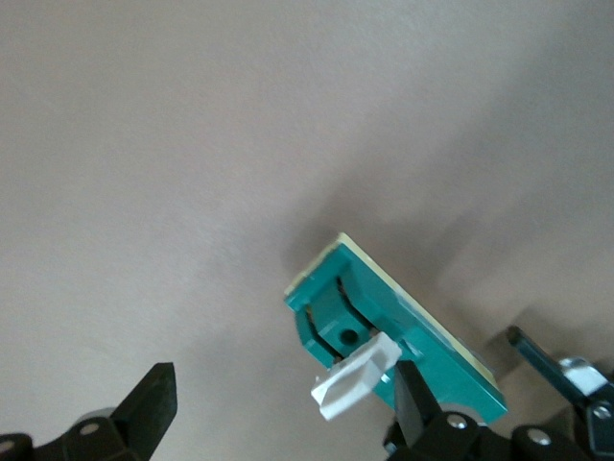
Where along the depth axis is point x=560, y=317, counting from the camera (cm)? Somewhere near 19.6 cm.
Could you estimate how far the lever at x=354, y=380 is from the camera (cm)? Approximately 14.5 cm.
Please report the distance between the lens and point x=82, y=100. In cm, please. 20.5 cm or so.
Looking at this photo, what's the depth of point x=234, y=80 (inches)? I'd estimate 7.5 in.
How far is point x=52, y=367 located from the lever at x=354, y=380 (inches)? Roughly 9.0 in.
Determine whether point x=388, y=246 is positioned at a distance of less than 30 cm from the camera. yep
